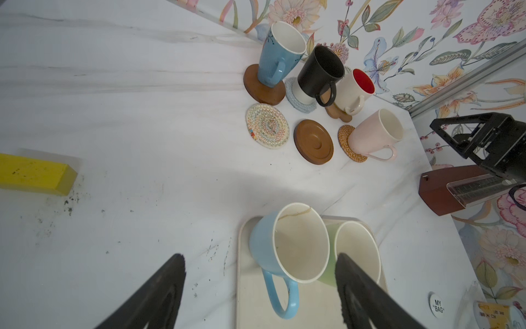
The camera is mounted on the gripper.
> Would someone who claims the pale green cup at <351, 239> lies left of the image centre be mistaken?
yes
> Cropping away the half of the image without the pale green cup at <351, 239>, which half would be kept, left or right?
right
